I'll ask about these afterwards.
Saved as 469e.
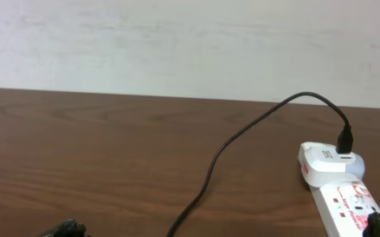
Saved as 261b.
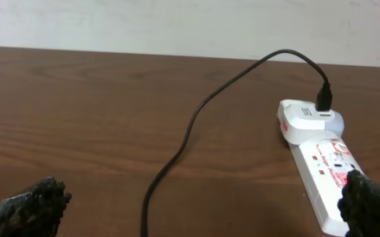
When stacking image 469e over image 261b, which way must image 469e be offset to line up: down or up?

up

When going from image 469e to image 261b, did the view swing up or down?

down

